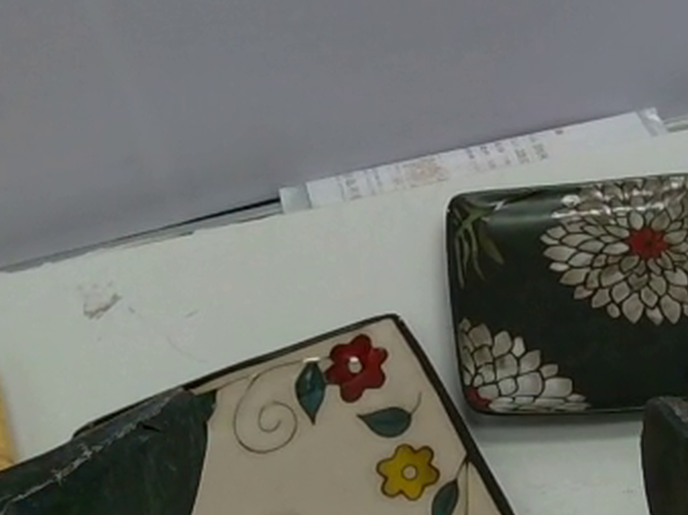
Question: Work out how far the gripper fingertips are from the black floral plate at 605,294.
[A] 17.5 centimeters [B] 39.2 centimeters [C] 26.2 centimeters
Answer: B

